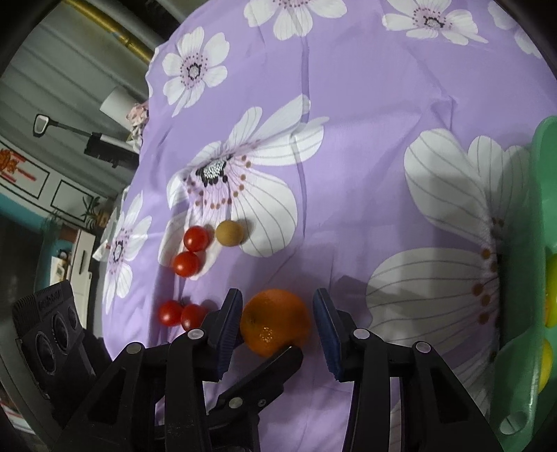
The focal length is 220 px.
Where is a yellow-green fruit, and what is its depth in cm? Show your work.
Position in the image: (229, 233)
Edge pixels: (229, 220), (229, 246)
Apparent size = 246 - 220 = 26 px
Physical size ~ 2.2 cm
Distance from the camera = focal length * physical size / apparent size = 220 * 2.2 / 26 = 18.6 cm
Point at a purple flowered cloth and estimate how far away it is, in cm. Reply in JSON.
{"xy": [364, 137], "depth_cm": 13.6}
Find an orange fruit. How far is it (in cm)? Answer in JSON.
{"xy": [275, 321], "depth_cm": 10.6}
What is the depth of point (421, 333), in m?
0.089
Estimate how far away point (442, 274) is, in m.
0.088
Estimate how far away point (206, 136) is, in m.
0.300
